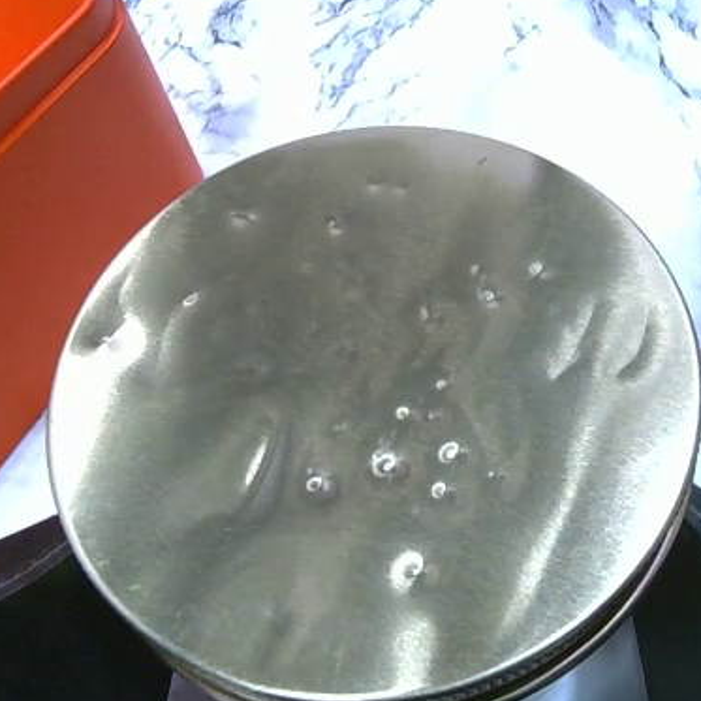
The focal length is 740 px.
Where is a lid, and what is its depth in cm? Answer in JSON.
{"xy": [376, 408], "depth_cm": 8.7}
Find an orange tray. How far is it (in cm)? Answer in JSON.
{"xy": [0, 179], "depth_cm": 14.0}
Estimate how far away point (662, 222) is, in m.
0.187
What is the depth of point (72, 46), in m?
0.147
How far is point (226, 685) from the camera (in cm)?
7.4
